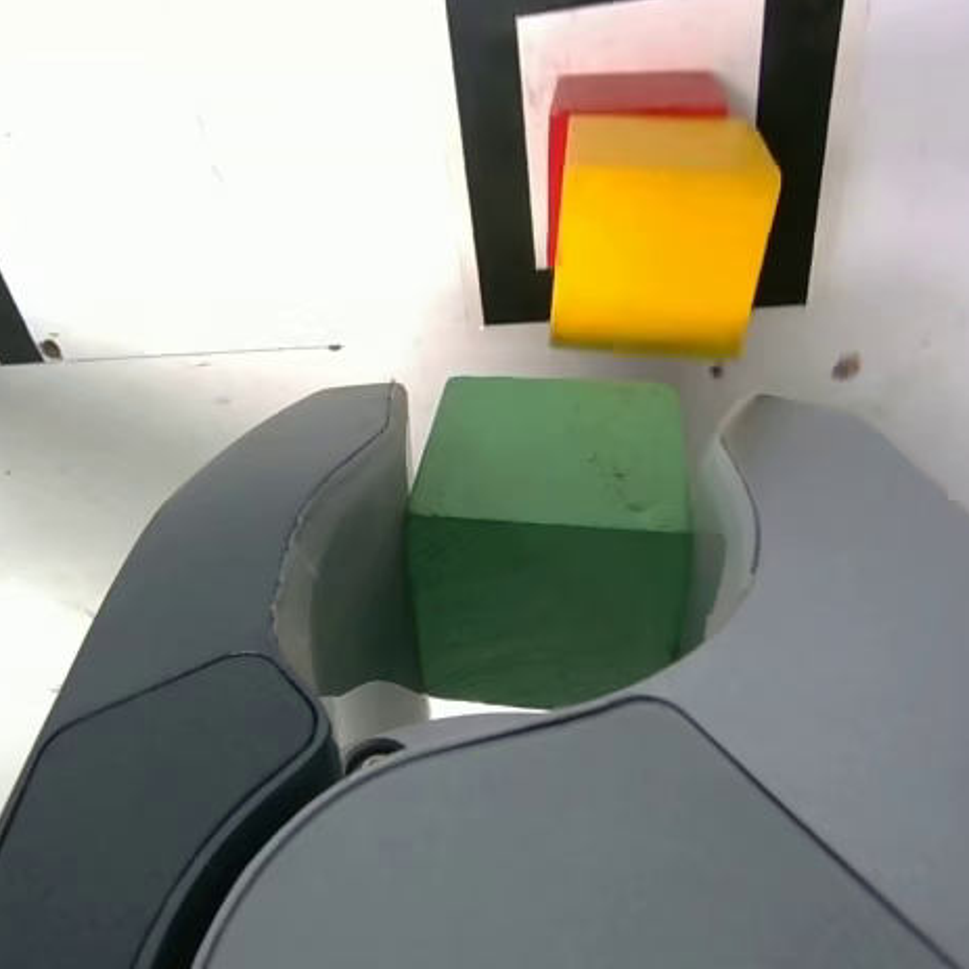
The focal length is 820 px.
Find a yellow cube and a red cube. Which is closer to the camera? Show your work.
Yellow cube: pixel (670, 199), depth ≈ 15.3 cm
Red cube: pixel (656, 95), depth ≈ 19.4 cm
Depths: 15.3 < 19.4
Closer: yellow cube
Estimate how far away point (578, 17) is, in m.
0.210
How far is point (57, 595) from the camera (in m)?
0.392
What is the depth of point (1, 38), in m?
0.240
